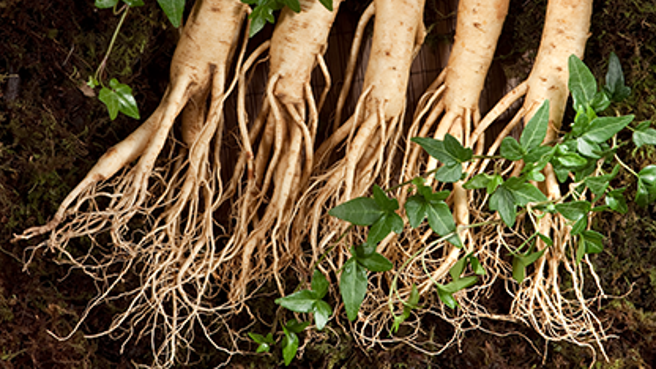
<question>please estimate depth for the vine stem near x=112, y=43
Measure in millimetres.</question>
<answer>490 mm</answer>
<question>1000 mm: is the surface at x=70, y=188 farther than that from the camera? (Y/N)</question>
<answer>N</answer>
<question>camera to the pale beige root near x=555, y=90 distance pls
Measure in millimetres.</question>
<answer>528 mm</answer>
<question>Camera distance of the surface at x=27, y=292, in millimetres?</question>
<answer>520 mm</answer>
